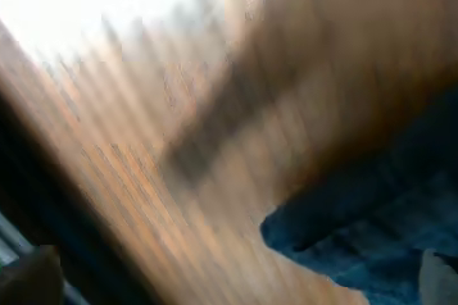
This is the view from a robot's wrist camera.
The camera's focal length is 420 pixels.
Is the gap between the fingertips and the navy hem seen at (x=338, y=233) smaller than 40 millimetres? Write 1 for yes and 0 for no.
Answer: 1
